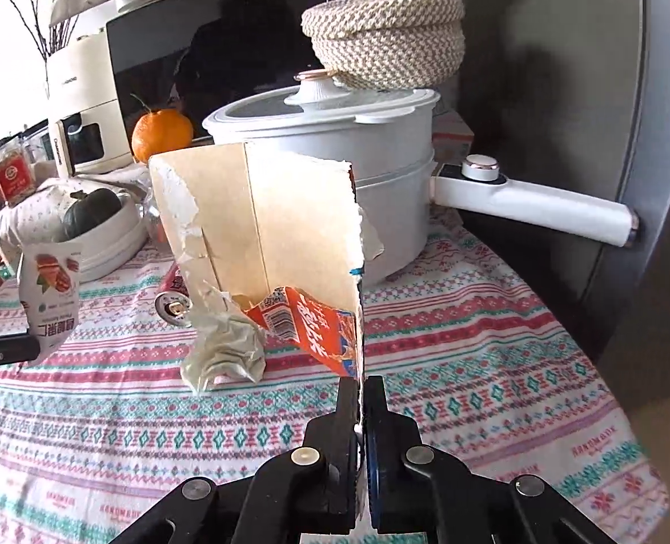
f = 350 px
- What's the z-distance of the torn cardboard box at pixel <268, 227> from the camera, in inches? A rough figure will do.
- 6 in
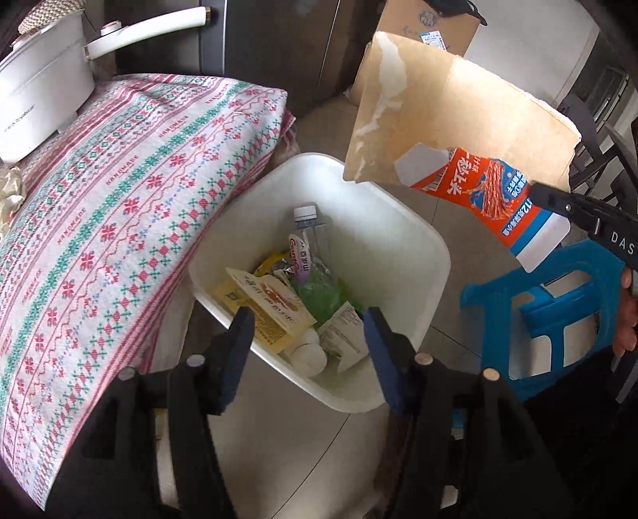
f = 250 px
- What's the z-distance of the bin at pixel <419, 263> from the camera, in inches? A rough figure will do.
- 11 in
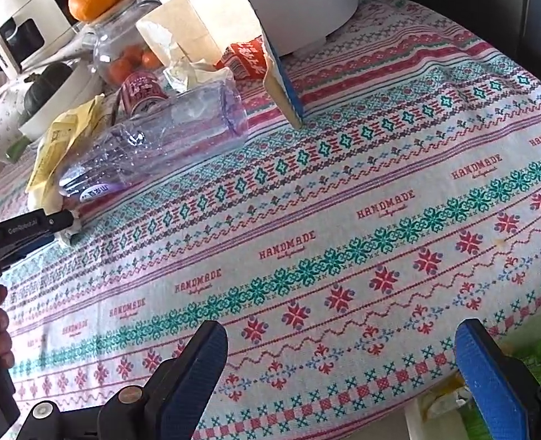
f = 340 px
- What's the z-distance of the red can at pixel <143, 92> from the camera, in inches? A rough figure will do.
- 13 in
